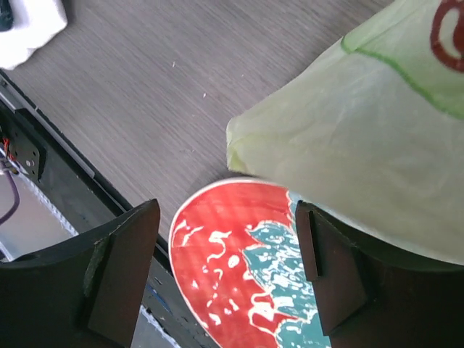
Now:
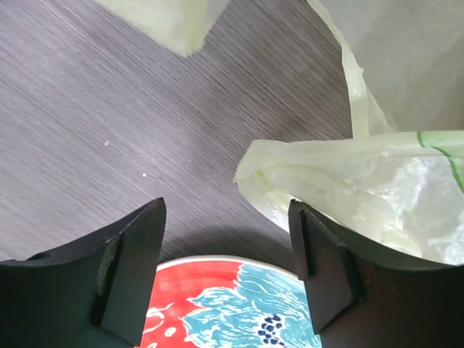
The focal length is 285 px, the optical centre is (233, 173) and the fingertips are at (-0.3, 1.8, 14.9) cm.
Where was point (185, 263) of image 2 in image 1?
[234, 184]
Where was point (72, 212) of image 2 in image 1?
[155, 135]
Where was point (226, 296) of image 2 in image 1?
[282, 234]
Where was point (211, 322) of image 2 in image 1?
[269, 262]
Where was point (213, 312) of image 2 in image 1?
[271, 250]
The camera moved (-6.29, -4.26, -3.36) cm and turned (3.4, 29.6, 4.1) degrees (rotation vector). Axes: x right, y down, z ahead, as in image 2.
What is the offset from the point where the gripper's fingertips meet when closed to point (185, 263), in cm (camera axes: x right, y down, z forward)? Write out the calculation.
Match in image 1: (234, 184)
Lens distortion: small
Without the rotation = (234, 184) rotated by (-3.4, -29.6, -4.1) degrees = (74, 210)
Parallax in x = 74 - 185 = -111 px
Pixels from centre = 74 - 233 = -159 px
Depth = (focal length * move right - pixels from centre * move ahead) / parallax = (285 * (-6.29) - (-159) * (-3.36)) / (-111) = (-1792.65 - 534.24) / (-111) = -2326.89 / (-111) = 21.0 cm
Right of the camera = (x - centre x) * depth / focal length = (185 - 233) * 21.0 / 285 = -3.5 cm
Down from the camera = (y - centre y) * depth / focal length = (263 - 173) * 21.0 / 285 = 6.6 cm
From the fingertips = (right, down, depth) - fingertips = (-3.5, 6.6, 21.0) - (-0.3, 1.8, 14.9) = (-3.2, 4.8, 6.1) cm
Between the fingers? no
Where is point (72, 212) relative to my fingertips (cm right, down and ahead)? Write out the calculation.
Match in image 1: (155, 135)
Lens distortion: small
Without the rotation = (155, 135) rotated by (-3.4, -29.6, -4.1) degrees = (-53, 156)
Parallax in x = -53 - 72 = -125 px
Pixels from centre = -53 - 233 = -286 px
Depth = (focal length * move right - pixels from centre * move ahead) / parallax = (285 * (-6.29) - (-286) * (-3.36)) / (-125) = (-1792.65 - 960.96) / (-125) = -2753.61 / (-125) = 22.0 cm
Right of the camera = (x - centre x) * depth / focal length = (72 - 233) * 22.0 / 285 = -12.4 cm
Down from the camera = (y - centre y) * depth / focal length = (212 - 173) * 22.0 / 285 = 3.0 cm
From the fingertips = (right, down, depth) - fingertips = (-12.4, 3.0, 22.0) - (-0.3, 1.8, 14.9) = (-12.1, 1.2, 7.1) cm
Between the fingers? no
